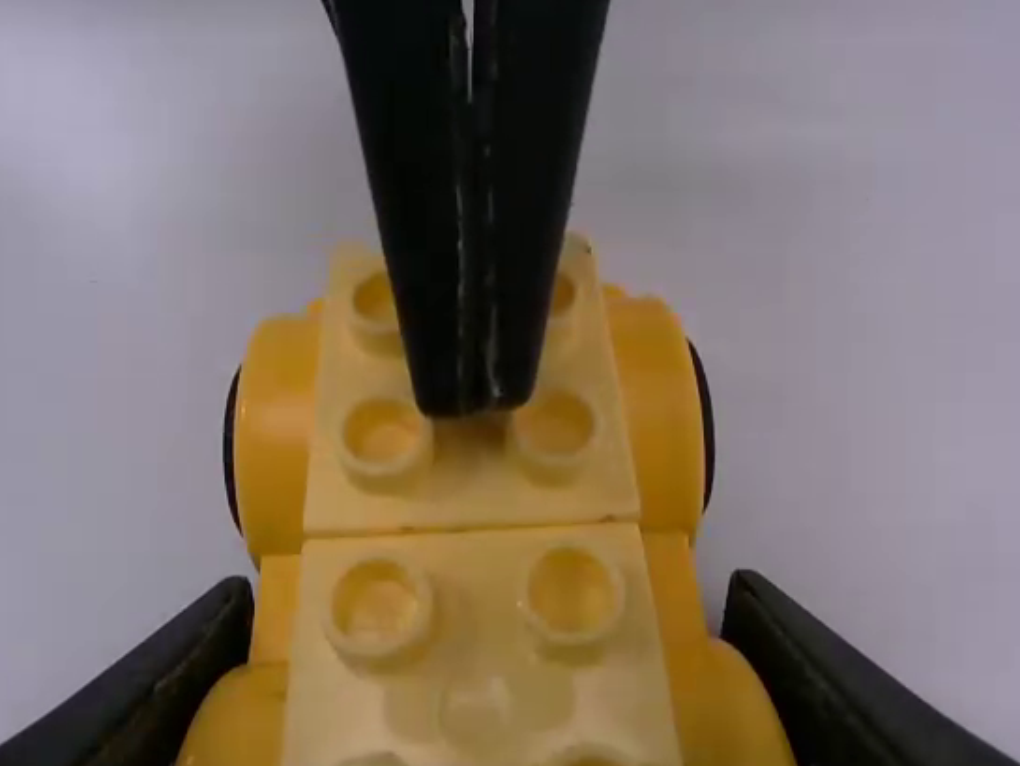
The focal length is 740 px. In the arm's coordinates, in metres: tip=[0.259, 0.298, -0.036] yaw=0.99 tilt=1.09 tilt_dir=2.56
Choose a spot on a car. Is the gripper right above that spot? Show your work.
Car: at (470, 662)
Where the gripper would land: (494, 620)
Offset right in the image ~ -0.002 m
Offset up in the image ~ -0.013 m
Image right, in the arm's axes = (cos(yaw), sin(yaw)) = (cos(0.99), sin(0.99)) = (0.549, 0.836)
Image up, in the arm's axes = (-sin(yaw), cos(yaw)) = (-0.836, 0.549)
Move = offset right * image right + offset up * image up = -0.002 * (0.549, 0.836) + (-0.013) * (-0.836, 0.549) = (0.010, -0.009) m
Target = tip + move = (0.259, 0.298) + (0.010, -0.009) = (0.269, 0.289) m
Distance to move = sqrt(0.010**2 + (-0.009)**2) = 0.013 m
Lined up (within 0.02 m)? 0.013 < 0.02, so yes
